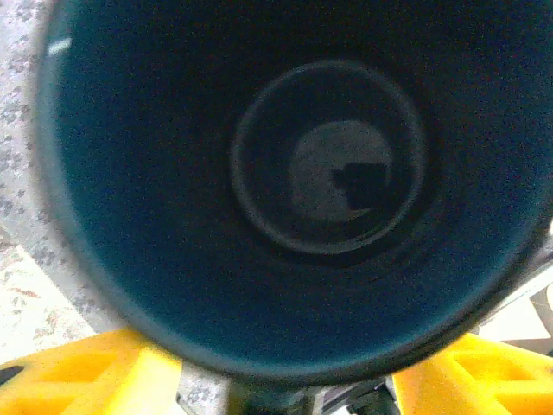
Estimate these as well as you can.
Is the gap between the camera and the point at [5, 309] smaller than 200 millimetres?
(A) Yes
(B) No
(B) No
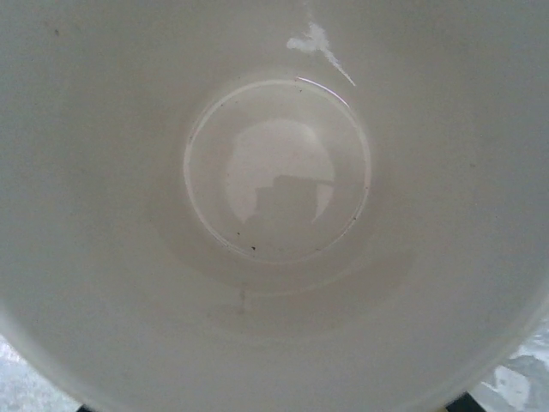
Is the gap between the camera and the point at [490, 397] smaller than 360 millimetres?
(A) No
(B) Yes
(B) Yes
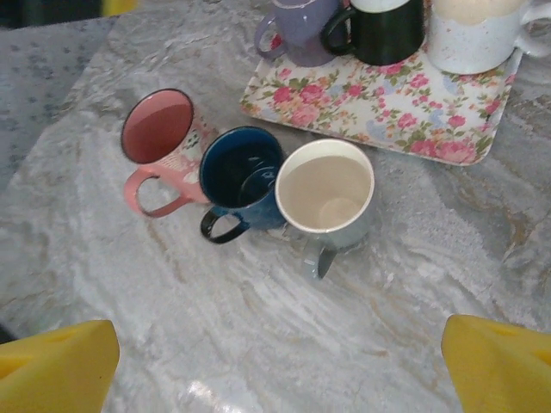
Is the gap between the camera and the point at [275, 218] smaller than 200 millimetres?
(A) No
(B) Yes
(A) No
